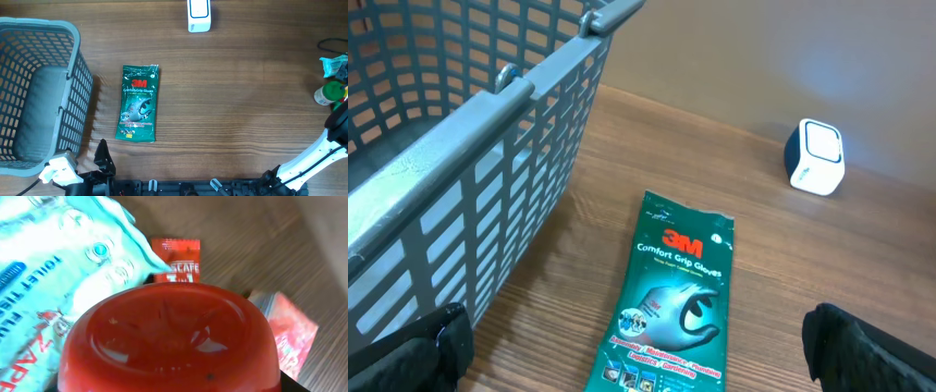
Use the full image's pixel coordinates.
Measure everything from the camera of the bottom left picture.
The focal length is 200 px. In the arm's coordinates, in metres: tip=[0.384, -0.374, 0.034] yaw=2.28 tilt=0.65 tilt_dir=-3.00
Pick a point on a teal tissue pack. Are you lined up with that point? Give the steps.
Teal tissue pack: at (46, 269)
Going straight down, the gripper lands at: (157, 339)
Gap right in the image ≈ -0.061 m
Gap up in the image ≈ 0.040 m
Image right, in the arm's axes = (cos(yaw), sin(yaw)) = (cos(2.28), sin(2.28)) = (-0.651, 0.759)
Image up, in the arm's axes = (-sin(yaw), cos(yaw)) = (-0.759, -0.651)
Move = gap right · image right + gap up · image up = -0.061 · (-0.651, 0.759) + 0.040 · (-0.759, -0.651) = (0.009, -0.072) m
Target = tip + move = (0.384, -0.374) + (0.009, -0.072) = (0.393, -0.446) m
Distance to move = √(0.009² + (-0.072)²) = 0.073 m
Lined up (within 0.02 m)? 0.073 ≥ 0.02, so no
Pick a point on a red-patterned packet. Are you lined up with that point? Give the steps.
Red-patterned packet: at (292, 330)
Going straight down, the gripper lands at: (157, 339)
Gap right in the image ≈ 0.091 m
Gap up in the image ≈ 0.006 m
Image right, in the arm's axes = (cos(yaw), sin(yaw)) = (cos(2.28), sin(2.28)) = (-0.651, 0.759)
Image up, in the arm's axes = (-sin(yaw), cos(yaw)) = (-0.759, -0.651)
Move = gap right · image right + gap up · image up = 0.091 · (-0.651, 0.759) + 0.006 · (-0.759, -0.651) = (-0.064, 0.065) m
Target = tip + move = (0.384, -0.374) + (-0.064, 0.065) = (0.320, -0.309) m
Distance to move = √((-0.064)² + 0.065²) = 0.091 m
Lined up (within 0.02 m)? 0.091 ≥ 0.02, so no
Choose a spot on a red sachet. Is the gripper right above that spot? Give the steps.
Red sachet: at (178, 260)
Going straight down, the gripper lands at: (157, 339)
Gap right in the image ≈ 0.009 m
Gap up in the image ≈ 0.052 m
Image right, in the arm's axes = (cos(yaw), sin(yaw)) = (cos(2.28), sin(2.28)) = (-0.651, 0.759)
Image up, in the arm's axes = (-sin(yaw), cos(yaw)) = (-0.759, -0.651)
Move = gap right · image right + gap up · image up = 0.009 · (-0.651, 0.759) + 0.052 · (-0.759, -0.651) = (-0.045, -0.027) m
Target = tip + move = (0.384, -0.374) + (-0.045, -0.027) = (0.339, -0.401) m
Distance to move = √((-0.045)² + (-0.027)²) = 0.052 m
Lined up (within 0.02 m)? 0.052 ≥ 0.02, so no
